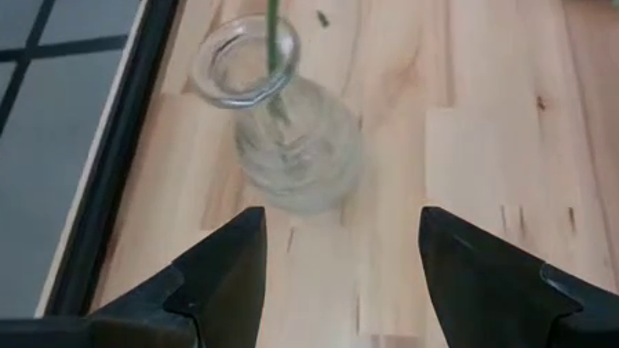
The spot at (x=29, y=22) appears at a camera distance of 75.0 inches.
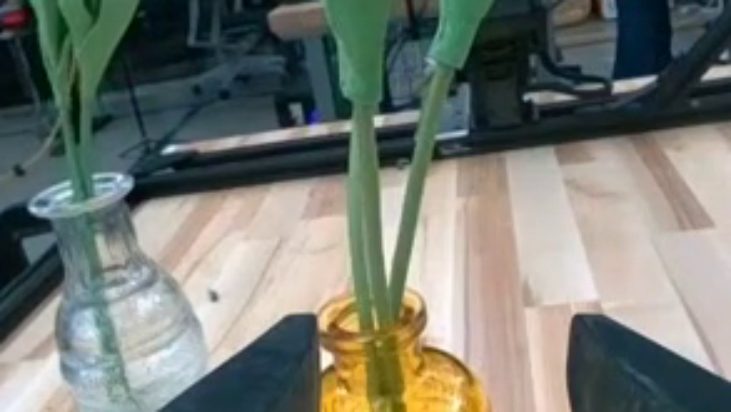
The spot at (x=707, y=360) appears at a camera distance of 15.7 inches.
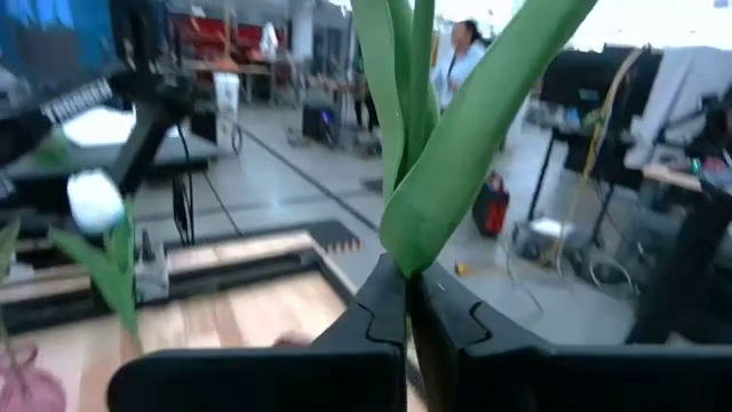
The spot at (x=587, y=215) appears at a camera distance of 128.8 inches.
